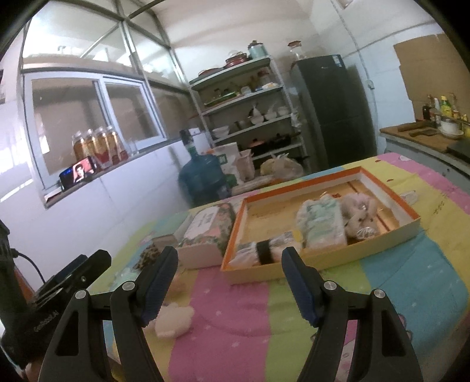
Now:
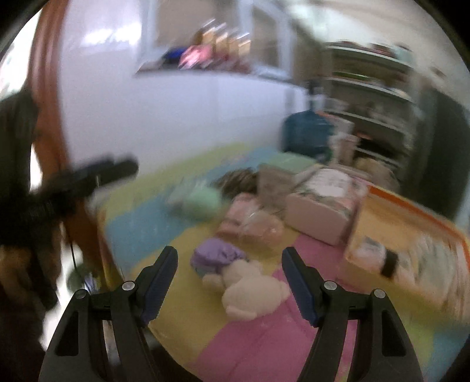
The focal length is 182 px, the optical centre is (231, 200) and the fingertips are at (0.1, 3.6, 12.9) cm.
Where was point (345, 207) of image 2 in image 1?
[211, 235]
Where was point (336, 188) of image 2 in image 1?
[205, 224]
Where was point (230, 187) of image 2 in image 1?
[145, 263]
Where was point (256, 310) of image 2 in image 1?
[173, 329]
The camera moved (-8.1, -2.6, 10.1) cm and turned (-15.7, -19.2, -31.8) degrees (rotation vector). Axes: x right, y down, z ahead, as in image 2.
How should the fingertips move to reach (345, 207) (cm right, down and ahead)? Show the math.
Match in image 1: (211, 235)
Lens distortion: too large to triangulate
Depth ~ 19.3 cm
Right of the camera ~ 14.2 cm
Down from the camera ~ 0.8 cm
From the fingertips = (right, down, depth) - fingertips = (14.2, 0.8, 19.3) - (0.1, 3.6, 12.9) = (14.1, -2.8, 6.4) cm
Is that point where the fingertips would close? no
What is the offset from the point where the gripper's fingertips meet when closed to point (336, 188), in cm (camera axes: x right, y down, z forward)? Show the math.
Match in image 1: (205, 224)
Lens distortion: too large to triangulate
Depth ~ 22.4 cm
Right of the camera ~ 14.8 cm
Down from the camera ~ -1.8 cm
From the fingertips = (right, down, depth) - fingertips = (14.8, -1.8, 22.4) - (0.1, 3.6, 12.9) = (14.7, -5.4, 9.5) cm
Is that point where the fingertips would close? no
